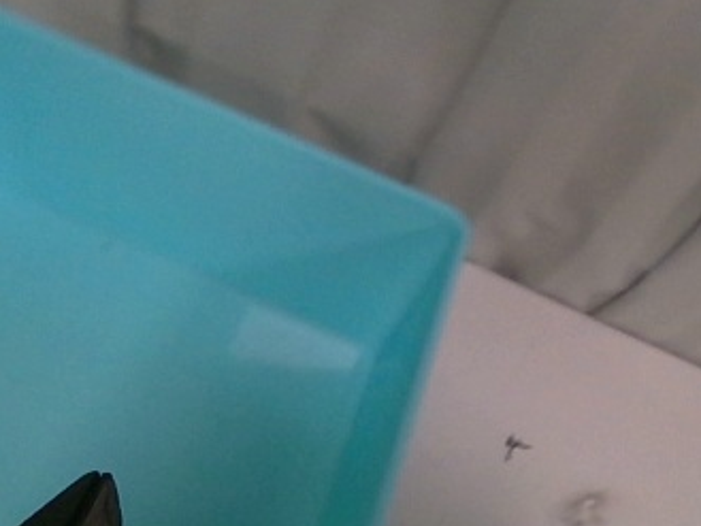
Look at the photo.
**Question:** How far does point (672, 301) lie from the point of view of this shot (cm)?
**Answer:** 47 centimeters from the camera.

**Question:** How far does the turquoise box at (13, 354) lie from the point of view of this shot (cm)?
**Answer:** 38 centimeters from the camera.

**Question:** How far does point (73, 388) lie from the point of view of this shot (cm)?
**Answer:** 38 centimeters from the camera.

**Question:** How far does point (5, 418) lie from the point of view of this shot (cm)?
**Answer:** 36 centimeters from the camera.

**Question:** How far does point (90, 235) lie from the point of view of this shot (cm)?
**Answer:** 44 centimeters from the camera.

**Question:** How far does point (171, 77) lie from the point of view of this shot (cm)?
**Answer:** 46 centimeters from the camera.

